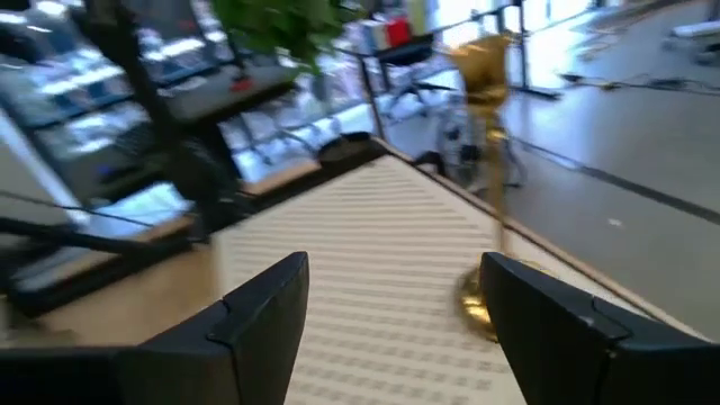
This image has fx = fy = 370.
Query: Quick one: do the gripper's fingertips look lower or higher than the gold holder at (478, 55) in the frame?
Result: Lower
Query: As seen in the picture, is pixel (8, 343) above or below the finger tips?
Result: Below
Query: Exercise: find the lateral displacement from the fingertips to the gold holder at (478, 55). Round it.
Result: Right by 4 cm
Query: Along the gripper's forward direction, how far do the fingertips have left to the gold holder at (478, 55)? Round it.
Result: 7 cm
